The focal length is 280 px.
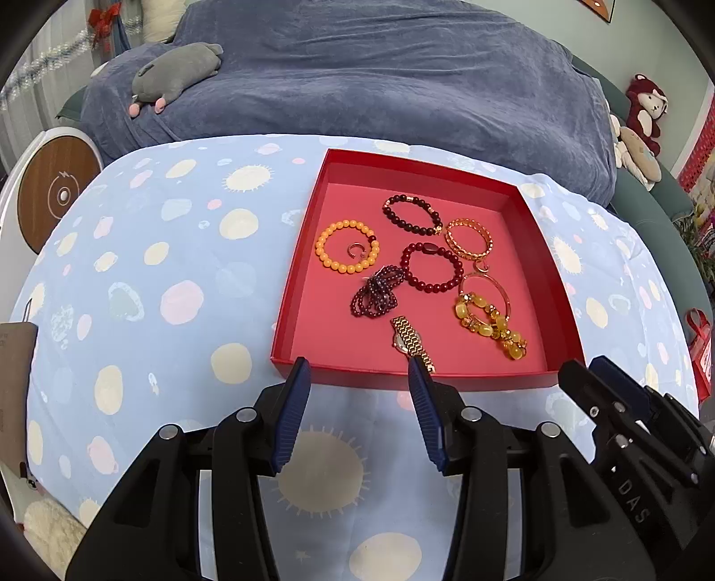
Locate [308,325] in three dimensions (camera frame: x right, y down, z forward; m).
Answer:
(-0.040, 0.028, 0.216)

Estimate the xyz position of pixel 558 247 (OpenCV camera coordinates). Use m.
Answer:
(0.283, -0.060, 0.310)

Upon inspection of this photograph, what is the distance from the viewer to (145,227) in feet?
0.85

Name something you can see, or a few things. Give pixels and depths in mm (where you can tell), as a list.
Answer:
- gold watch (411, 344): 209 mm
- dark bead bracelet (411, 214)
- gold cuff (469, 238): 293 mm
- orange bead bracelet (346, 246)
- spotted blue cloth (178, 267): 234 mm
- red bead bracelet (431, 265)

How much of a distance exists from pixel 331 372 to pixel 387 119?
0.78m

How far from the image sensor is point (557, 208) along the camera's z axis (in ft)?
1.22

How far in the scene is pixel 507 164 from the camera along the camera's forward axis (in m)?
0.77

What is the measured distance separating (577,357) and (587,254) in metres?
0.25

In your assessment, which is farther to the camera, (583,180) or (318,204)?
(583,180)

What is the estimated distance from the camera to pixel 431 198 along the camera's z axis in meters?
0.33

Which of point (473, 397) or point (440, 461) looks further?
point (473, 397)

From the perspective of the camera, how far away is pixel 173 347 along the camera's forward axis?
19.0 cm

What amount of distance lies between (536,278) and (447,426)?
0.24 m

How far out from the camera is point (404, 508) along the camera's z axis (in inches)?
5.71

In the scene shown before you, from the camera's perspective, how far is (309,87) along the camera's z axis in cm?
68.5

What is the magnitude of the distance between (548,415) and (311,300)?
238 mm

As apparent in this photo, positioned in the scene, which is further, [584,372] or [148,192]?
[148,192]

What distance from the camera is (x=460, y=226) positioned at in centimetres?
30.3
